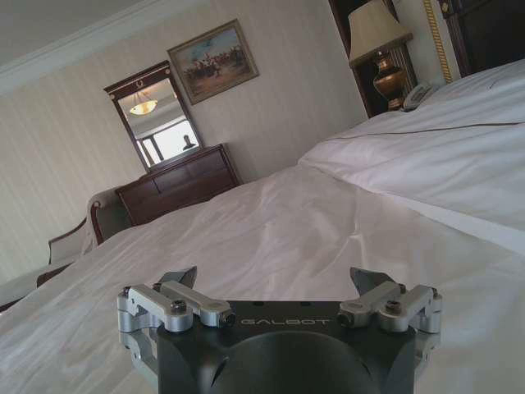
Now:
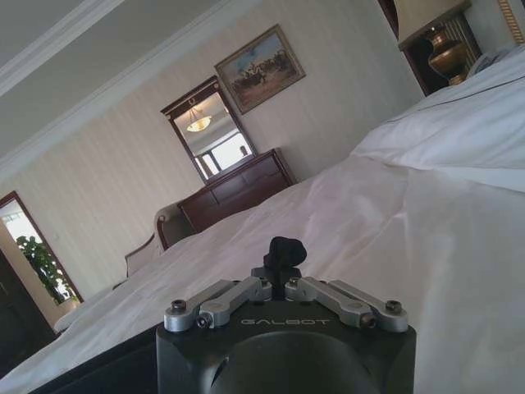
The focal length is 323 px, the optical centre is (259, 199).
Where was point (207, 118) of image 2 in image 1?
[153, 102]
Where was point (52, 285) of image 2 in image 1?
out of view
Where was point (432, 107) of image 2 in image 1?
[381, 134]
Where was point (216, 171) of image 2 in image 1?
[157, 158]
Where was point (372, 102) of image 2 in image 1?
[319, 110]
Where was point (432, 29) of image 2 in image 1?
[379, 53]
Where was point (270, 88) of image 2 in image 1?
[223, 82]
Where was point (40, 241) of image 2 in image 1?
out of view
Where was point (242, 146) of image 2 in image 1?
[186, 135]
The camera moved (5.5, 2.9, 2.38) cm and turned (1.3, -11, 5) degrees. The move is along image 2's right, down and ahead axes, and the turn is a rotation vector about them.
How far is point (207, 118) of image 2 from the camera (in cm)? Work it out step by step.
Match in image 1: (153, 102)
Lens distortion: small
Corrected for the turn = (153, 102) rotated by (-1.3, 11, -5) degrees = (212, 121)
Disparity in x = 212 - 207 = 5 px, too small to triangulate
Estimated depth: about 353.2 cm
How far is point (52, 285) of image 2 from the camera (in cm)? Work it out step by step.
Match in image 1: out of view, so can't triangulate
Estimated depth: about 466.8 cm
